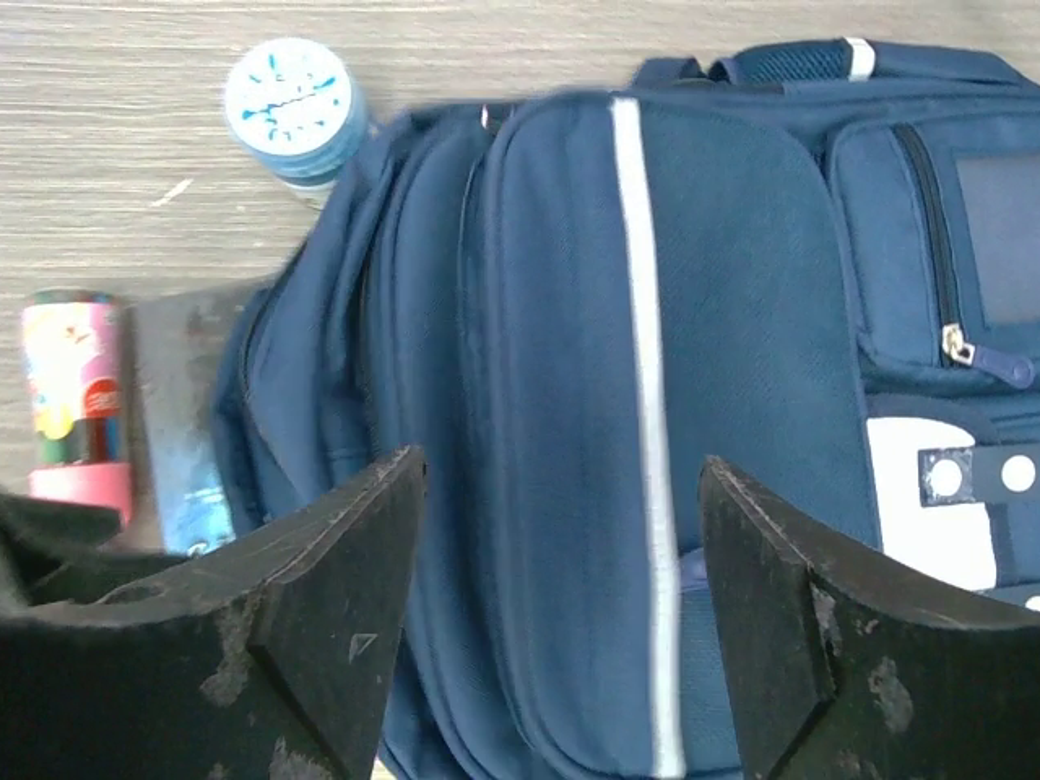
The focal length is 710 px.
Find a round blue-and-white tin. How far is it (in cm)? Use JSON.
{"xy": [291, 93], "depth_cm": 34.2}
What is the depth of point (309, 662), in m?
0.086
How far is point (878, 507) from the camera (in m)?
0.299
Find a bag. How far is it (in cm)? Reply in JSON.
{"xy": [813, 268], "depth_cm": 31.5}
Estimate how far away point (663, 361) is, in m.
0.303
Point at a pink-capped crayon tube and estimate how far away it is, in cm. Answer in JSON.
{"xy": [72, 356], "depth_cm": 35.8}
